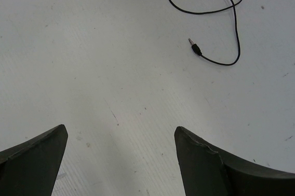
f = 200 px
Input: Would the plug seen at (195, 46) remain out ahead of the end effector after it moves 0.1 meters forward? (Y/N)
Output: Y
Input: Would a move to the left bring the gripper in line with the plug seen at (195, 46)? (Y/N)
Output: N
